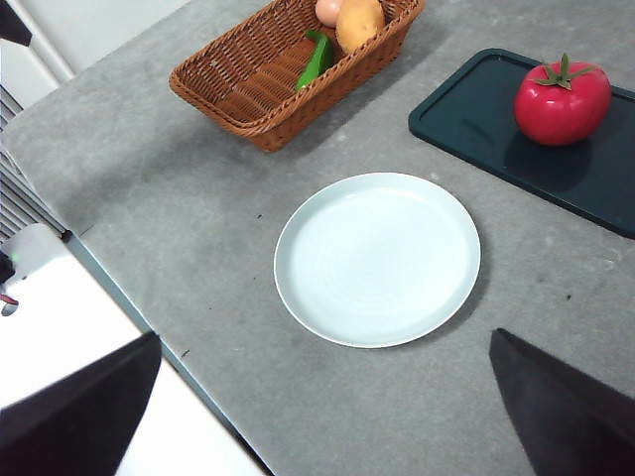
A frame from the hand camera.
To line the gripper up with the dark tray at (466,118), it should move 154 millimeters right and 16 millimeters up.
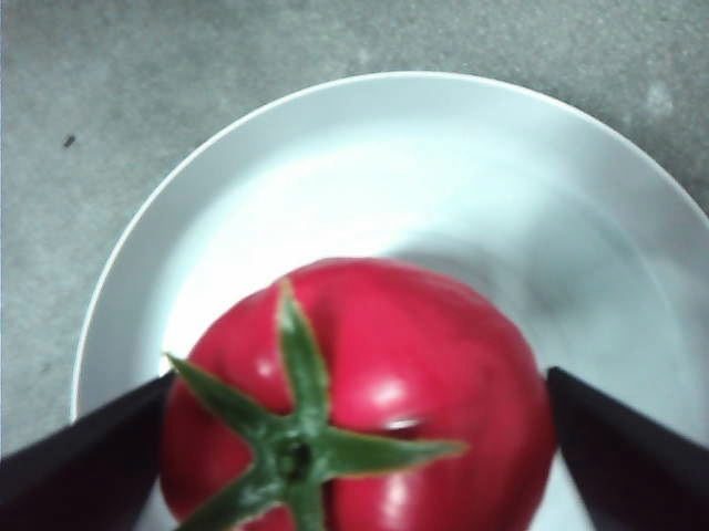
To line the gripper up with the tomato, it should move 9 millimeters right and 28 millimeters up.
